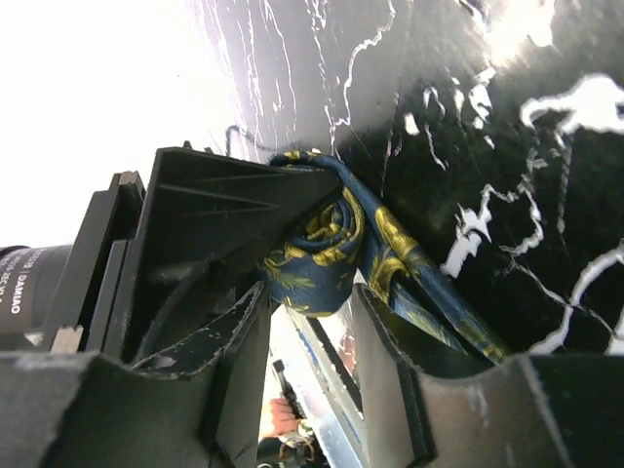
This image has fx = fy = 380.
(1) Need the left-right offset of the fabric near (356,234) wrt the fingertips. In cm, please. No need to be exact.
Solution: I need to move sideways to line up with the fabric near (356,234), and the move is 2 centimeters right.
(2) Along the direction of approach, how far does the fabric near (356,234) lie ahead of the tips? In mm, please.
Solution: The approach-axis offset between the TCP and the fabric near (356,234) is 22 millimeters.
